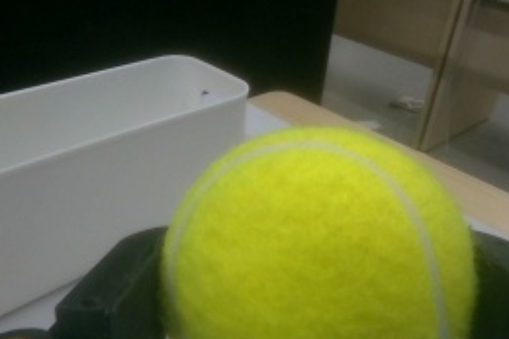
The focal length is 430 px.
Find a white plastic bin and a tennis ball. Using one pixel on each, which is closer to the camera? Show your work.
White plastic bin: at (10, 181), depth ≈ 21.3 cm
Tennis ball: at (318, 277), depth ≈ 6.8 cm
Comparison: 6.8 < 21.3
Closer to the camera: tennis ball
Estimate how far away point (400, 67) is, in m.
2.572
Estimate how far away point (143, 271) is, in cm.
7.5
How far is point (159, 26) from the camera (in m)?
1.139
